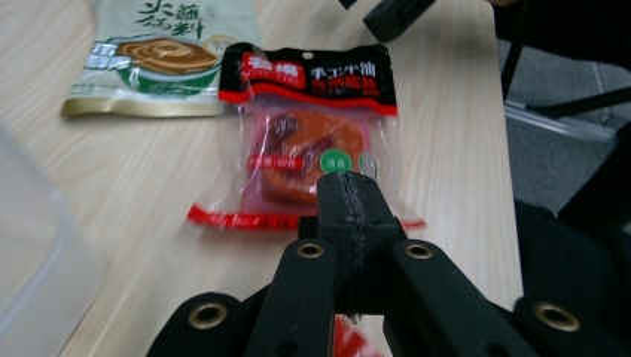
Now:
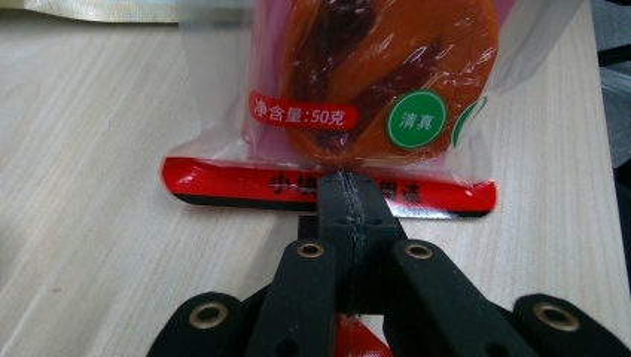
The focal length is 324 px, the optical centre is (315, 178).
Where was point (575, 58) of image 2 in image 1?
[488, 129]
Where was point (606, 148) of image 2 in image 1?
[509, 192]
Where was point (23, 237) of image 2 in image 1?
[110, 261]
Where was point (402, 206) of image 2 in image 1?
hidden
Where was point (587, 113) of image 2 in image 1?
[496, 168]
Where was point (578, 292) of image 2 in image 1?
[486, 291]
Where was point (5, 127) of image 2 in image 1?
[95, 189]
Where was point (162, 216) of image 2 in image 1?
[201, 245]
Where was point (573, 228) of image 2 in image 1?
[484, 248]
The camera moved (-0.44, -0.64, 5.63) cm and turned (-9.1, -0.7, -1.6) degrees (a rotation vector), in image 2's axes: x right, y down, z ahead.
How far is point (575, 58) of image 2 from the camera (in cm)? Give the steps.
In image 1: (488, 129)
Lens distortion: small
Without the rotation = (488, 129) rotated by (9.1, 0.7, 1.6) degrees = (502, 79)
Disparity in x = 502 − 575 = -73 px
Pixels from centre = 502 − 315 = 187 px
Depth = (focal length × move right − pixels from centre × move ahead) ÷ disparity = (324 × (-0.44) − 187 × 5.63) ÷ (-73) = (-142.56 − 1052.81) ÷ (-73) = -1195.37 ÷ (-73) = 16.4 cm
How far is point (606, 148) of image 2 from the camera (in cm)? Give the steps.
In image 1: (509, 192)
Lens distortion: small
Without the rotation = (509, 192) rotated by (9.1, 0.7, 1.6) degrees = (516, 146)
Disparity in x = 516 − 606 = -90 px
Pixels from centre = 516 − 315 = 201 px
Depth = (focal length × move right − pixels from centre × move ahead) ÷ disparity = (324 × (-0.44) − 201 × 5.63) ÷ (-90) = (-142.56 − 1131.63) ÷ (-90) = -1274.19 ÷ (-90) = 14.2 cm
